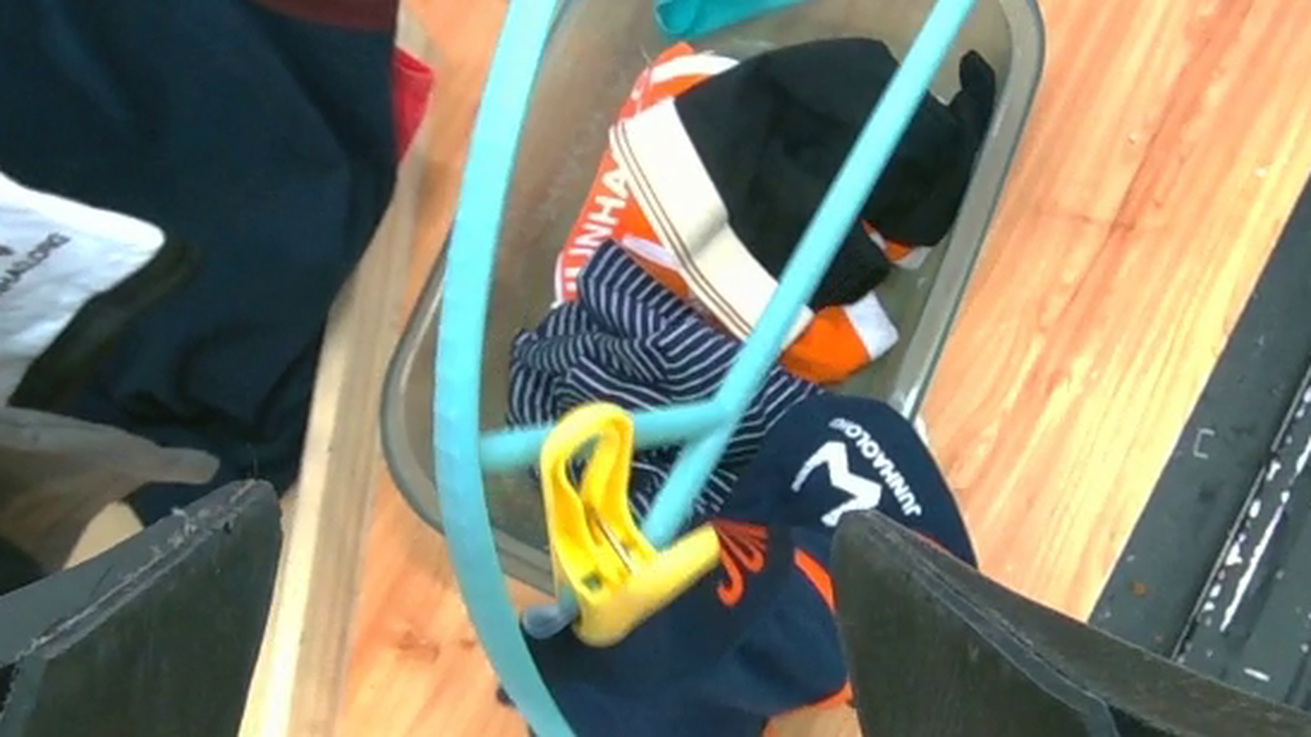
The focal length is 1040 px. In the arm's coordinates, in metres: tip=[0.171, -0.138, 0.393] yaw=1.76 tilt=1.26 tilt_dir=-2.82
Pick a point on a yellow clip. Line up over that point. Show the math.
Yellow clip: pixel (625, 577)
Spot straight below the gripper: (639, 567)
Gap right in the picture ≈ -0.003 m
Gap up in the picture ≈ -0.001 m
Picture right, in the arm's axes = (cos(yaw), sin(yaw)) = (cos(1.76), sin(1.76)) = (-0.188, 0.982)
Picture up, in the arm's axes = (-sin(yaw), cos(yaw)) = (-0.982, -0.188)
Move = gap right × picture right + gap up × picture up = -0.003 × (-0.188, 0.982) + (-0.001) × (-0.982, -0.188) = (0.002, -0.003) m
New position = tip + move = (0.171, -0.138) + (0.002, -0.003) = (0.173, -0.141) m
Length of the move = √(0.002² + (-0.003)²) = 0.004 m
Already lined up (within 0.02 m)? 0.004 < 0.02, so yes
